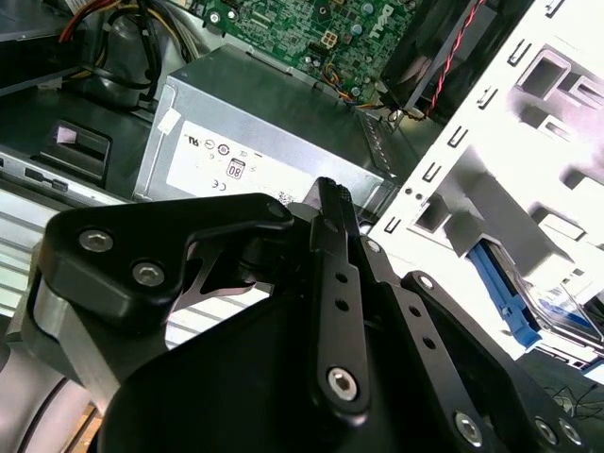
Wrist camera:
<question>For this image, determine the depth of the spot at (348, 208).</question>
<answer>Roughly 14.5 cm from the viewpoint.</answer>
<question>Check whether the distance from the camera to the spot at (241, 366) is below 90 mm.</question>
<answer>Yes.</answer>
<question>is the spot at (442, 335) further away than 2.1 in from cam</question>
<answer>Yes.</answer>
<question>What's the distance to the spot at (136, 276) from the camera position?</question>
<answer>Close to 7.0 cm.</answer>
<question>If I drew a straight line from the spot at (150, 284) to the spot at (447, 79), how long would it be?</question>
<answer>The distance is about 17.8 cm.</answer>
